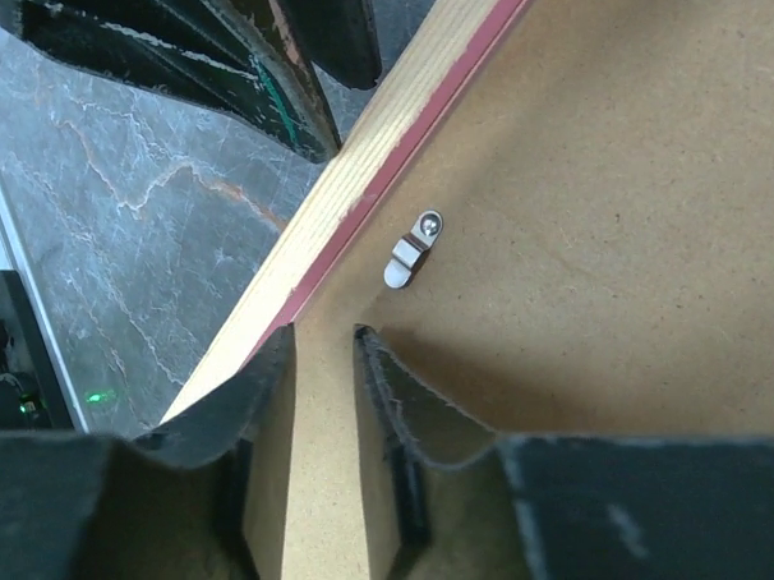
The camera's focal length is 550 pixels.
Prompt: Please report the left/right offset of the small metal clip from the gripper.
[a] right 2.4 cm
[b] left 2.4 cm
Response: a

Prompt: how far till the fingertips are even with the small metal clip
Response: 1.6 cm

